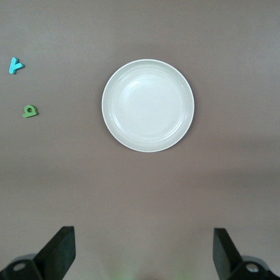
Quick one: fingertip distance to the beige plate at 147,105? 15.5 inches
